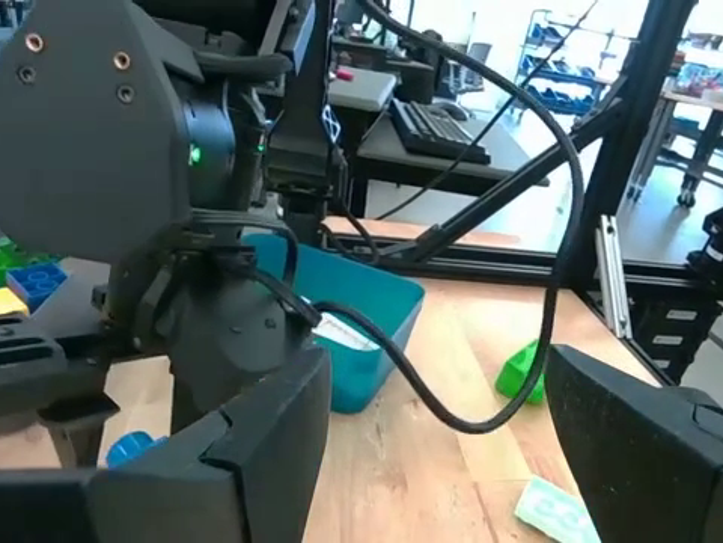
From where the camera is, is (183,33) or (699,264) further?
(699,264)

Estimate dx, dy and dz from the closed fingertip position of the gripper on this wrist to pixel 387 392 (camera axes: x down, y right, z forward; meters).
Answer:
(0.080, 0.006, 0.291)

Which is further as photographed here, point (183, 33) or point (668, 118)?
point (668, 118)

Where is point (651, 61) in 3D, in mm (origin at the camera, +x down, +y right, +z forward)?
(-223, 308, 499)

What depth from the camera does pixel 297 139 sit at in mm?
512

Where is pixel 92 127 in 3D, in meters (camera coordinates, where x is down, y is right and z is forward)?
(-0.040, -0.075, 0.141)

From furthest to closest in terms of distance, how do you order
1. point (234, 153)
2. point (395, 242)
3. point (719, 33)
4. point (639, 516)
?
point (719, 33)
point (395, 242)
point (234, 153)
point (639, 516)

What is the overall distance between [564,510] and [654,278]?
0.466 metres

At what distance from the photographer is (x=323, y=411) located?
0.097 meters

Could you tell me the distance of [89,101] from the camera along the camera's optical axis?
0.139m

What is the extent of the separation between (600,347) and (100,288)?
46.9 cm

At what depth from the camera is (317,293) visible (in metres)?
0.478

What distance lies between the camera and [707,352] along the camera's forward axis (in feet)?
7.088

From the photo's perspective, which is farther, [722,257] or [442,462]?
[722,257]

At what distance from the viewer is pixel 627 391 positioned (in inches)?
3.03

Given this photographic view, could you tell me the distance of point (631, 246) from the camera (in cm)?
302.4

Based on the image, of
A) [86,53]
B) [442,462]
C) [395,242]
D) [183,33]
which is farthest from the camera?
[395,242]

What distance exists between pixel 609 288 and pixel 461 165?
38.5cm

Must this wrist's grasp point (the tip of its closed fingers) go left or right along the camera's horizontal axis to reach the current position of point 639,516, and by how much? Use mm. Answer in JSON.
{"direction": "right", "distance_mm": 25}

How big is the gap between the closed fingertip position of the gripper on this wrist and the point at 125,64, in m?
0.116

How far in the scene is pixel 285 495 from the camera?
0.250ft

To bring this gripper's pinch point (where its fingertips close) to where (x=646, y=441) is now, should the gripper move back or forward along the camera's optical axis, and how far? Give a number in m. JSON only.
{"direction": "back", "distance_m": 0.041}

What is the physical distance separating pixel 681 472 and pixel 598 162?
0.579 metres

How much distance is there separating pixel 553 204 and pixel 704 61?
6.751 feet

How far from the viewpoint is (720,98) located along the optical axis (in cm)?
355.7

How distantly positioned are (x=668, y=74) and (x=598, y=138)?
9.2 centimetres

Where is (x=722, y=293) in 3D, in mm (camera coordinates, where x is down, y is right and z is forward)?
(31, 511, 656)
